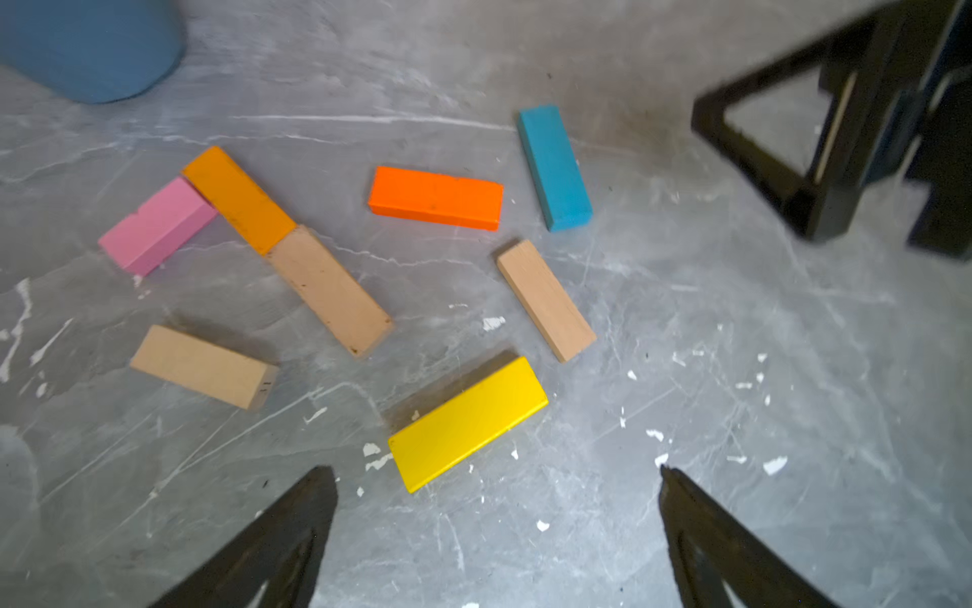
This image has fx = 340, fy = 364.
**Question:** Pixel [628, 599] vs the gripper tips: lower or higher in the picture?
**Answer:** lower

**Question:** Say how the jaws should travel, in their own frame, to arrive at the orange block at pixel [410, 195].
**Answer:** left by 5.3 cm, up by 4.0 cm, forward by 17.2 cm

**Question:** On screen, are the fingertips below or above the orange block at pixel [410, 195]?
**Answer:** below

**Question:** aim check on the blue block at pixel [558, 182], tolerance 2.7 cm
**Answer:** no

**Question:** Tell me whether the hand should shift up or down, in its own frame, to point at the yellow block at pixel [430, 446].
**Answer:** down

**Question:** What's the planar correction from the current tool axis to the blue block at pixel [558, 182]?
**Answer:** right by 4.9 cm, up by 4.6 cm

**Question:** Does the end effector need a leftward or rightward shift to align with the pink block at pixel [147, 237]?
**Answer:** left

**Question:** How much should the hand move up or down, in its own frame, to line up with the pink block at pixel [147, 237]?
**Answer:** up by 2.1 cm

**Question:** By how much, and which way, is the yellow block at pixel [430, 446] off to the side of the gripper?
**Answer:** left by 3.2 cm

